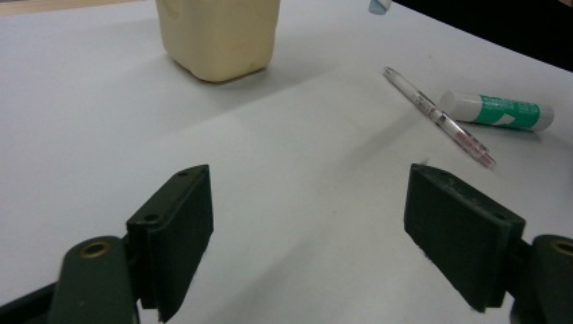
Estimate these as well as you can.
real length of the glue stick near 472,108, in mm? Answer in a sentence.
The longest visible dimension of the glue stick near 472,108 is 104 mm.
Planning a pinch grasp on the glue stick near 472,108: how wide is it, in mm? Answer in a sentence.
The physical width of the glue stick near 472,108 comes out to 24 mm.
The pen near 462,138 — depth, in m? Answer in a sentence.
The distance from the camera to the pen near 462,138 is 0.246 m.
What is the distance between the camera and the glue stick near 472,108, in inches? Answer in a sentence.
Seen from the camera, the glue stick near 472,108 lies at a depth of 10.2 in.
